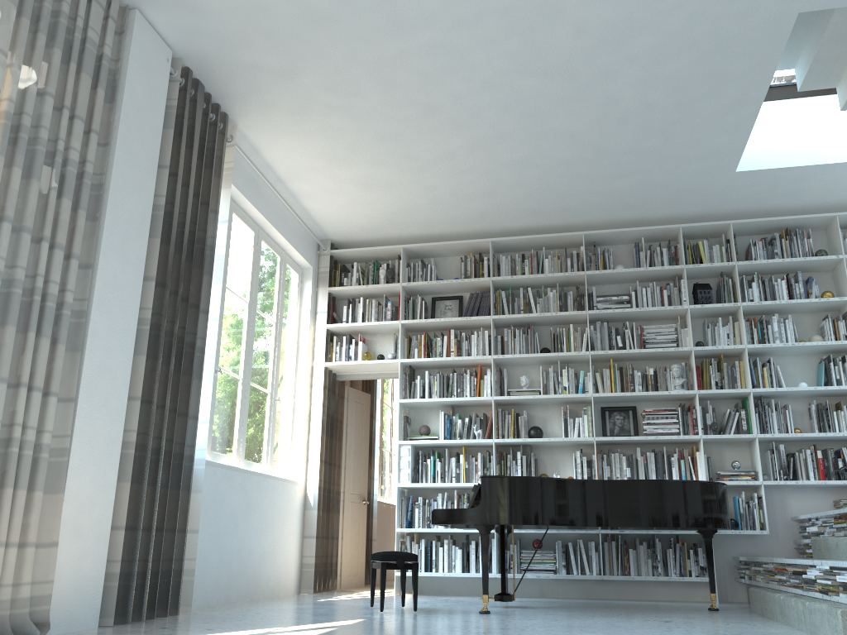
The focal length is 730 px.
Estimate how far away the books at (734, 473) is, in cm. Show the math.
Endpoints: (716, 473), (756, 473)
Physical size ≈ 31.8 cm
Apparent size = 756 - 716 = 40 px
Distance from the camera = focal length * physical size / apparent size = 730 * 31.8 / 40 = 580.4 cm
